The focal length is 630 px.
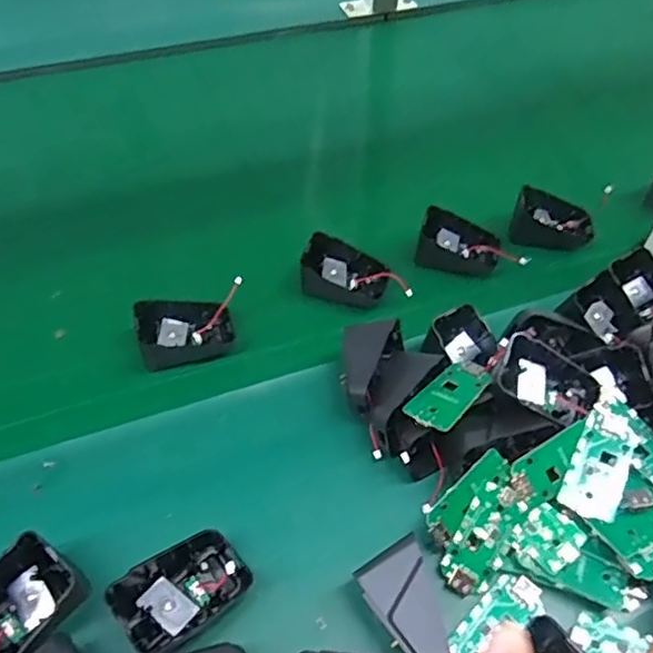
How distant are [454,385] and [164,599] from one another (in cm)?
21.1

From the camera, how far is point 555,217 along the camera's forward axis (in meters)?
0.561

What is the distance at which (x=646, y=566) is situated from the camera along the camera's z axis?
352mm

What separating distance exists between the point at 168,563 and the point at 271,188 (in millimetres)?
675

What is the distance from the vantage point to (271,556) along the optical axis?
0.371m

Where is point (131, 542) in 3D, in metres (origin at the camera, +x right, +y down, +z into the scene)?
(-0.114, 0.127, 0.371)

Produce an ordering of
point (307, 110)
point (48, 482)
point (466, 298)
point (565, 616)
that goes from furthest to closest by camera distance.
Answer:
point (307, 110), point (466, 298), point (48, 482), point (565, 616)

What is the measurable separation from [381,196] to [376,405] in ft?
2.016

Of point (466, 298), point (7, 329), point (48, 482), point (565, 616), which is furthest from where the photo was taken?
point (7, 329)

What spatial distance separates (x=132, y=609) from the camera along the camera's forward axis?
33.0cm

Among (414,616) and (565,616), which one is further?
(565,616)

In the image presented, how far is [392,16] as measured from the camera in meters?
0.843

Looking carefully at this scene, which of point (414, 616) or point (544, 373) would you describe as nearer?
point (414, 616)

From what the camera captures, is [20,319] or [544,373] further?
[20,319]

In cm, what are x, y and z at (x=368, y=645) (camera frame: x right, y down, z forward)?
(2.3, 17.4, 34.4)

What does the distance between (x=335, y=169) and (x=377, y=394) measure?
615 mm

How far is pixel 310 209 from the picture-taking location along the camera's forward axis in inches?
38.57

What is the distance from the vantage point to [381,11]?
2.759ft

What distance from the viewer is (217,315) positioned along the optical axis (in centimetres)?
47.1

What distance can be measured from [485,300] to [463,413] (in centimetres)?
17.2

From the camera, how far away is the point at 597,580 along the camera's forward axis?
35.5cm

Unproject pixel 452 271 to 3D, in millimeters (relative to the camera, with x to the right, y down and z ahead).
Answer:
(105, -45, 525)

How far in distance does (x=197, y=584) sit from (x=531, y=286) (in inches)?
13.66
